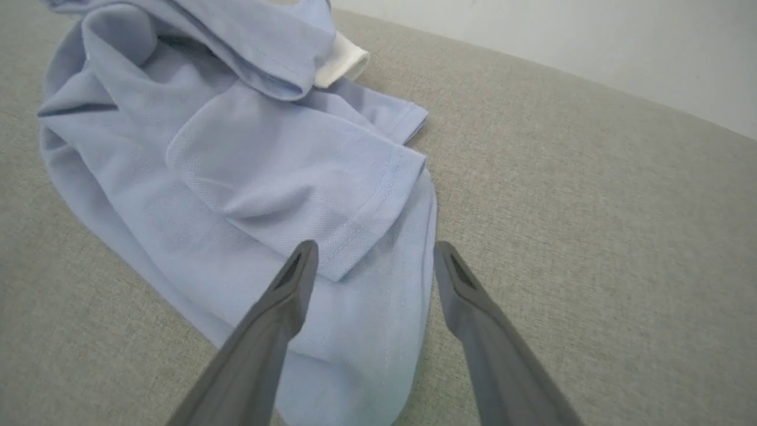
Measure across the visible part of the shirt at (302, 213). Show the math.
Actual span ≈ 19.9 cm
Opposite edges: (74, 213), (436, 213)
Span in the image = 436 − 74 = 362 px
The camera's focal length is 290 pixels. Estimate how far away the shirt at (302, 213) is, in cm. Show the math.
Depth = focal length × actual span / span in the image = 290 × 19.9 / 362 = 15.9 cm
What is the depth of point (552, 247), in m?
0.176
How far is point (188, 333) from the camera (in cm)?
14.5
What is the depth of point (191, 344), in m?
0.144
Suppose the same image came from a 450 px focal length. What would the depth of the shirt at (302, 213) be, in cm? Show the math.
Depth = focal length × actual span / span in the image = 450 × 19.9 / 362 = 24.7 cm
